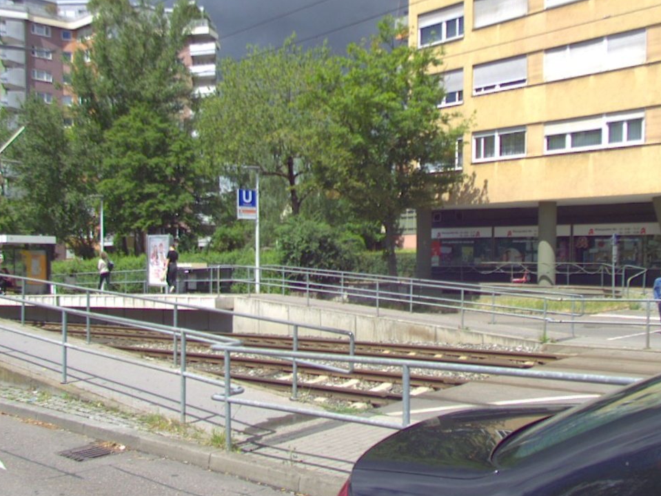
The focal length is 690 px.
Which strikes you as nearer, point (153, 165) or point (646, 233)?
point (646, 233)

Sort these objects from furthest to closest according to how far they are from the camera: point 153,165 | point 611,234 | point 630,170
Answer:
point 153,165 > point 611,234 > point 630,170

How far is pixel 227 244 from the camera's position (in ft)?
181

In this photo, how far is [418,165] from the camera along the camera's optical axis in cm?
3179

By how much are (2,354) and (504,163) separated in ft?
74.3

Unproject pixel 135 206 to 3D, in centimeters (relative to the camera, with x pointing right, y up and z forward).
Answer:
(-1500, 308, 5270)

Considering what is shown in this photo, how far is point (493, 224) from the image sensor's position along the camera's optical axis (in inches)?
1288

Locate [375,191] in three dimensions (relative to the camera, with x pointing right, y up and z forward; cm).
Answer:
(178, 214, 2716)

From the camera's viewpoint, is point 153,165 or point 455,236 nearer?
point 455,236

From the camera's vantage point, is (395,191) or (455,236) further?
(455,236)

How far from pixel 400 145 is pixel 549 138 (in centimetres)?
612

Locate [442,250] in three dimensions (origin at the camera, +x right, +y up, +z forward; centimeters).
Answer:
(559, -10, 3444)

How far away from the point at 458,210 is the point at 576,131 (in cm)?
739

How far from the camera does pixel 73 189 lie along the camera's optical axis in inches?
2227

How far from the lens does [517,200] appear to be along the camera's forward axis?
28.2m

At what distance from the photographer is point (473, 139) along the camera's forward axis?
2975 centimetres

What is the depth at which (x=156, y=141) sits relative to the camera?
184ft

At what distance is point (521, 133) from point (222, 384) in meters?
22.9

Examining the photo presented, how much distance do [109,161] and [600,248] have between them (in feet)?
130

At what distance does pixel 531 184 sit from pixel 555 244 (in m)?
2.65

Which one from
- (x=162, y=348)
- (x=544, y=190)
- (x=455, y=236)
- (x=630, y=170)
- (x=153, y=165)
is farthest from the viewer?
(x=153, y=165)

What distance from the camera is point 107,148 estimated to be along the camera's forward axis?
54291 millimetres

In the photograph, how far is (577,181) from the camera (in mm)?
26469
